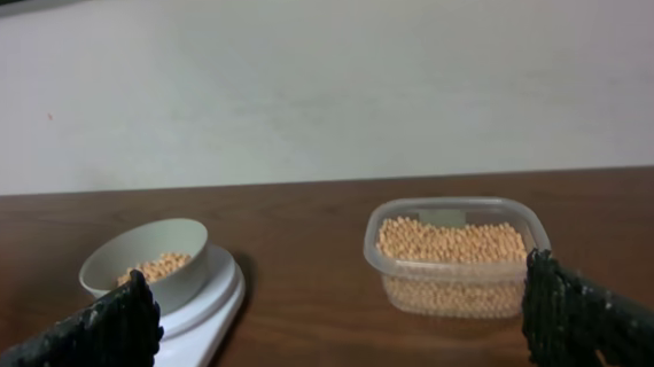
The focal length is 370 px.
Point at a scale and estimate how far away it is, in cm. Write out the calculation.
Position in the image: (195, 325)
Endpoints: (180, 307), (224, 332)
Span in pixels = √((224 - 180)² + (332 - 307)²) = 51 px
Actual span ≈ 4.7 cm
Distance = focal length × actual span / span in pixels = 370 × 4.7 / 51 = 34.1 cm
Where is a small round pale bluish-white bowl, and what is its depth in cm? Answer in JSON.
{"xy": [169, 235], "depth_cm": 41.9}
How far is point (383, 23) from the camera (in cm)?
54.5
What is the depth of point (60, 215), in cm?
69.2
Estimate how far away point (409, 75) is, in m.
0.567
